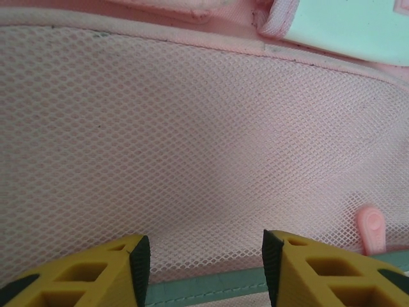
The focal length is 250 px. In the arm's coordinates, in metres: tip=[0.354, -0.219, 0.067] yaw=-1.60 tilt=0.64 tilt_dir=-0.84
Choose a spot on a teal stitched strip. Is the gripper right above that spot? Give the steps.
Teal stitched strip: at (204, 294)
Going straight down, the gripper lands at: (190, 232)
Offset right in the image: about 0.004 m
Offset up in the image: about -0.025 m
Image right, in the arm's axes = (cos(yaw), sin(yaw)) = (cos(-1.60), sin(-1.60)) = (-0.029, -1.000)
Image up, in the arm's axes = (-sin(yaw), cos(yaw)) = (1.000, -0.029)
Move = offset right * image right + offset up * image up = 0.004 * (-0.029, -1.000) + (-0.025) * (1.000, -0.029) = (-0.025, -0.003) m
Goal = tip + move = (0.354, -0.219) + (-0.025, -0.003) = (0.329, -0.222) m
Length of the move = sqrt((-0.025)^2 + (-0.003)^2) = 0.025 m
Lined up (within 0.02 m)? 0.025 >= 0.02, so no
